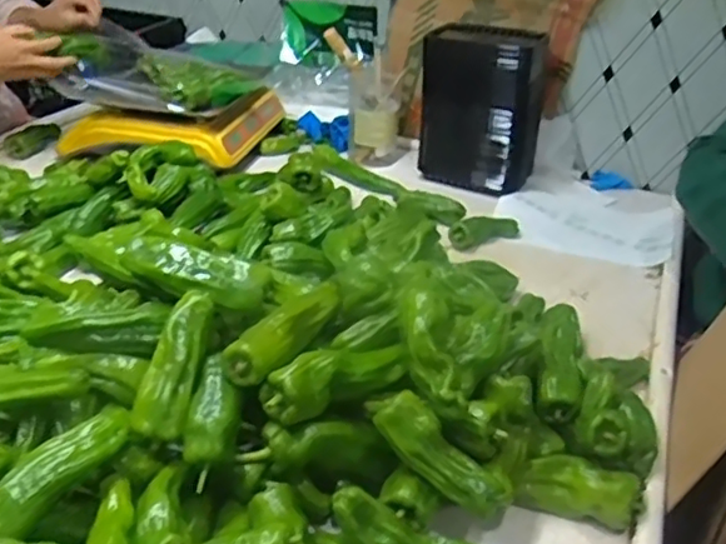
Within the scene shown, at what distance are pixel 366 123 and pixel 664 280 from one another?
1.951 ft

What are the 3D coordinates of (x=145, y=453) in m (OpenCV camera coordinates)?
(-0.176, 0.147, 0.585)

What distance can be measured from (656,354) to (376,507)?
0.457 metres

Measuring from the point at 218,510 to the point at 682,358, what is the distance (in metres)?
0.571

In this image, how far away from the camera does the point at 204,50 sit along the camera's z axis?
5.848 feet

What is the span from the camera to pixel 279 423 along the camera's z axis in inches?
23.19

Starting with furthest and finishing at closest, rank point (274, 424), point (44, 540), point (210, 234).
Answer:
point (210, 234) > point (274, 424) > point (44, 540)

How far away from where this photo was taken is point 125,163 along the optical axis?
104.2 centimetres

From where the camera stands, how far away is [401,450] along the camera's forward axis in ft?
1.916

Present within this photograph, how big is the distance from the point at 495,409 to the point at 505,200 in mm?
669

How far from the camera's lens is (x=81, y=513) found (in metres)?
0.546

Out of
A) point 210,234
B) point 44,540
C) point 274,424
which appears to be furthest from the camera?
point 210,234

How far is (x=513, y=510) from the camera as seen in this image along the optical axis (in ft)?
2.173

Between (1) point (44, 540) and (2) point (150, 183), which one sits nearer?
(1) point (44, 540)

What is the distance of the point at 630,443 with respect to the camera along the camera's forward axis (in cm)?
66.1

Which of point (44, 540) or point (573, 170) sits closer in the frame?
point (44, 540)

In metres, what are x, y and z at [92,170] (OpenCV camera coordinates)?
(-0.404, -0.151, 1.093)

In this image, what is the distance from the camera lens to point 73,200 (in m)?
1.071

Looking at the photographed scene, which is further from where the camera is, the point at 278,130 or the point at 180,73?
the point at 278,130

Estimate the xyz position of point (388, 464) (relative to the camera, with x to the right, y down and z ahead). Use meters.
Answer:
(0.023, 0.171, 0.632)

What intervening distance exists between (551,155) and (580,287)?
1.326ft

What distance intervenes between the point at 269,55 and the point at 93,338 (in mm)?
1268

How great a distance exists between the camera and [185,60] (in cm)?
130.3
